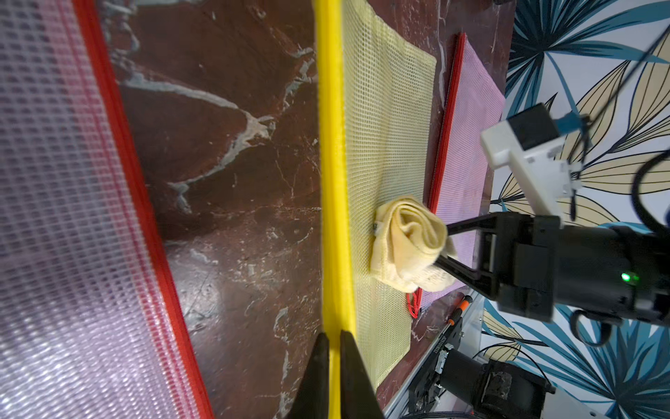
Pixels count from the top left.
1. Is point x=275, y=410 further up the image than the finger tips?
no
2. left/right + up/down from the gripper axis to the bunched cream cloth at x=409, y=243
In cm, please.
right: 6.1; down: 2.1
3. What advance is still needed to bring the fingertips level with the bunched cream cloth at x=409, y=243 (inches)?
3.7
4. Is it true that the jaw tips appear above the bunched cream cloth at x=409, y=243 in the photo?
no
